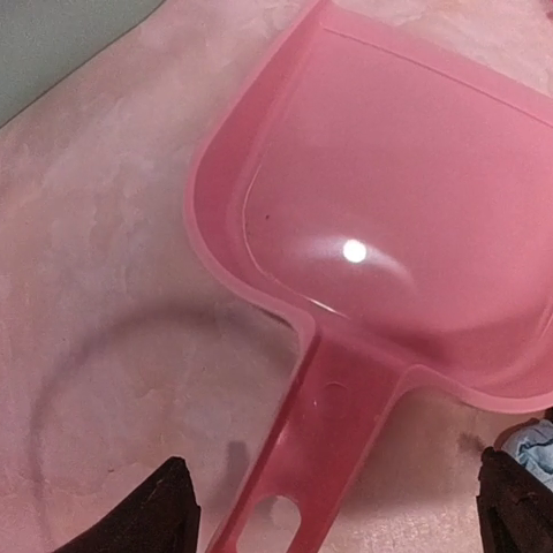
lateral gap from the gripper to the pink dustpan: 19 millimeters right
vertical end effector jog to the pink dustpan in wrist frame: 52 millimeters up
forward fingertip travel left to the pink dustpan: 75 millimeters
